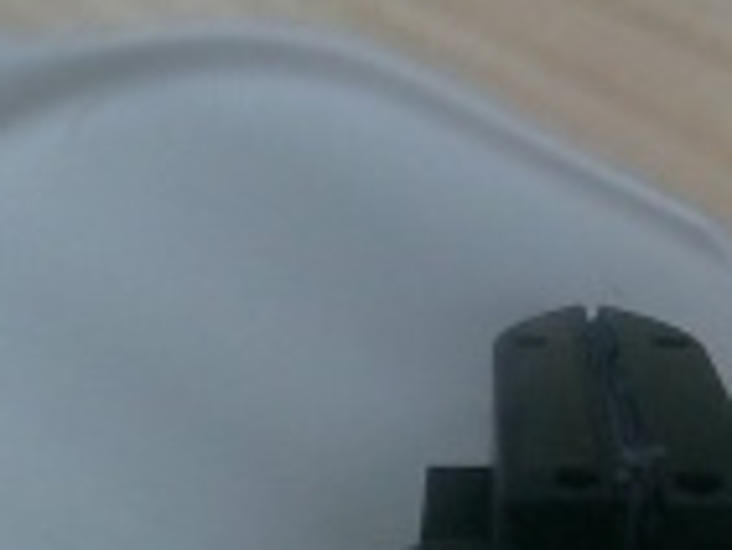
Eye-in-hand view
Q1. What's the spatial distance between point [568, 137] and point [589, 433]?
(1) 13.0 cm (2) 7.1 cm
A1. (2)

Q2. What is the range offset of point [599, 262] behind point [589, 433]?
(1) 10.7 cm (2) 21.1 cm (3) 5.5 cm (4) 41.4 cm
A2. (3)

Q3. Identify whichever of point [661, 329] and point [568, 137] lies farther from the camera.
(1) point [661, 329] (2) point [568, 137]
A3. (2)

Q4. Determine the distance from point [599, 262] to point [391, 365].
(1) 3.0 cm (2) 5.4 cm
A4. (1)

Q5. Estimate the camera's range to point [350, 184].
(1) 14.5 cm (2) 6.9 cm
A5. (1)

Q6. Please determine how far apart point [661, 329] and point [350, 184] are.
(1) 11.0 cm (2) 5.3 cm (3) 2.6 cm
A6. (2)

